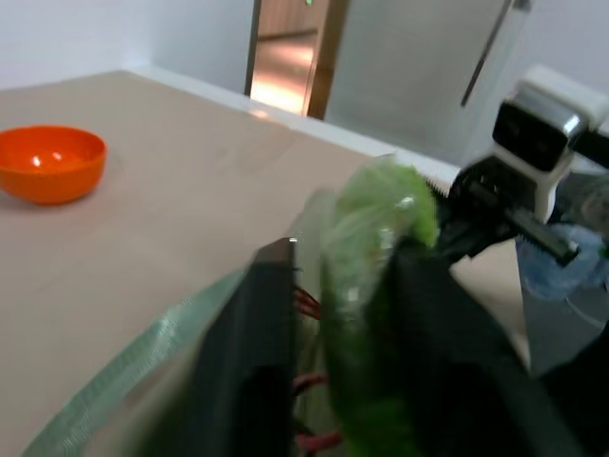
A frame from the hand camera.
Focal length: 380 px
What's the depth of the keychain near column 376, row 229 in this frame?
About 0.085 meters.
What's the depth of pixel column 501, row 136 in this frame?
About 0.217 meters.
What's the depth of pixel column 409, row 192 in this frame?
About 0.088 meters.
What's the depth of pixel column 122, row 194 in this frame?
About 0.422 meters.
